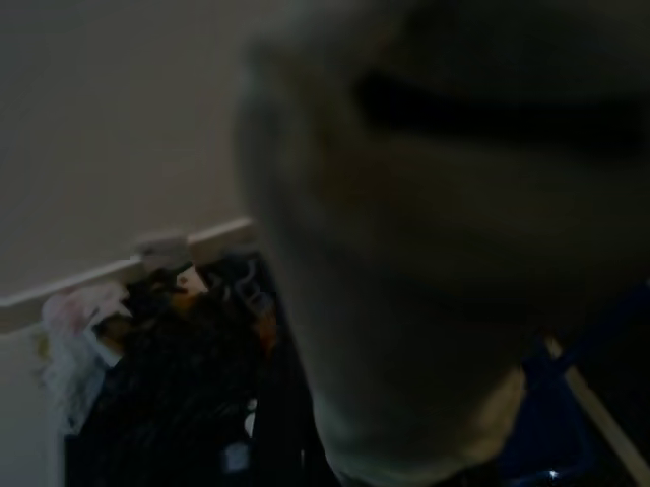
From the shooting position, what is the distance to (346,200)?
0.201ft

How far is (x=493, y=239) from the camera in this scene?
5.8cm

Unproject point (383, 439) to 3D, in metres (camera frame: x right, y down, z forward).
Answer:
(0.009, 0.032, 0.067)

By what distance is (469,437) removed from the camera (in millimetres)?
68

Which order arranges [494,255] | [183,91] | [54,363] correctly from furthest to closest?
[54,363] → [183,91] → [494,255]

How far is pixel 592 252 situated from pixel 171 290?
2.345 ft

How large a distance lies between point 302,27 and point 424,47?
2.0cm

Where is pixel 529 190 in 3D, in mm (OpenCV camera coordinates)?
(28, -7, 58)

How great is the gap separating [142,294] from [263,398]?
2.470 feet

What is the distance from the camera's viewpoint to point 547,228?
0.06 metres

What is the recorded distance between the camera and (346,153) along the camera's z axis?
0.06 m

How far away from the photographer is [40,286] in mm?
701

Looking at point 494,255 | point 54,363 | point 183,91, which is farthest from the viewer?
point 54,363

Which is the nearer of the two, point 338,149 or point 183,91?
point 338,149

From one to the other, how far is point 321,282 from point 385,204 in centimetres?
1.6

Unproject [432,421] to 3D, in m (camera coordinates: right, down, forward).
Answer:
(0.016, 0.029, 0.066)

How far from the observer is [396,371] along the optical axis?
0.207ft

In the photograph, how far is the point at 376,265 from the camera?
0.06 meters

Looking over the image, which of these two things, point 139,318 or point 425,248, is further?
point 139,318

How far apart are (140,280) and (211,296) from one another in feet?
0.43

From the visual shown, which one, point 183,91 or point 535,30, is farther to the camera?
point 183,91

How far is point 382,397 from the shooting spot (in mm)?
65

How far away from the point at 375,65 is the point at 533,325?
0.05 metres
